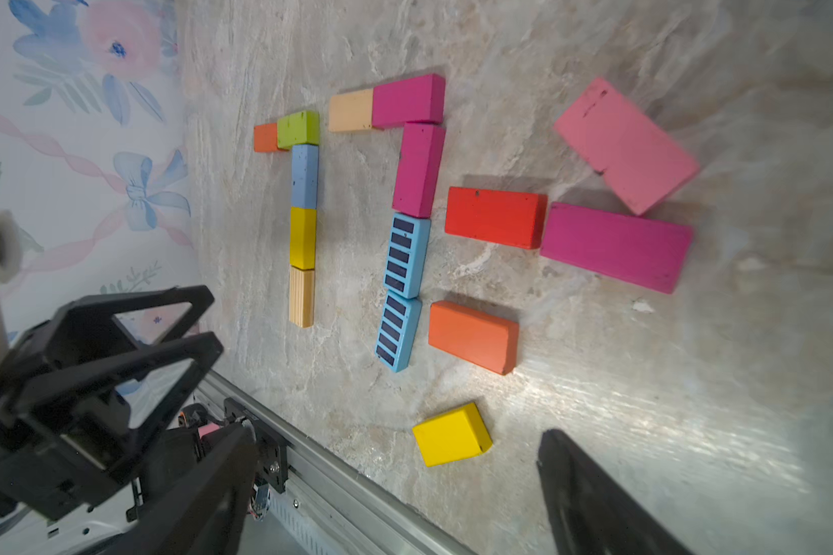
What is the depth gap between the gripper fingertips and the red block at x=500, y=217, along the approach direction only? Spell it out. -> Thirteen centimetres
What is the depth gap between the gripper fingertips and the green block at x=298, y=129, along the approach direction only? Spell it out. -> Thirty-one centimetres
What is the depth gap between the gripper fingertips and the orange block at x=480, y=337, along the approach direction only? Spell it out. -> Eleven centimetres
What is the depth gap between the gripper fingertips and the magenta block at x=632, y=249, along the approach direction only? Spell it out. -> Eight centimetres
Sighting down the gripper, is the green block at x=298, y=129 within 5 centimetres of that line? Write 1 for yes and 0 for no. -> 0
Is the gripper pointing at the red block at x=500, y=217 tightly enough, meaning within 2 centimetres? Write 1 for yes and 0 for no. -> 0
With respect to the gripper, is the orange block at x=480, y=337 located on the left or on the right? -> Right
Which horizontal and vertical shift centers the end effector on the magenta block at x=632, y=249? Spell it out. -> Right: eleven centimetres, then up: two centimetres
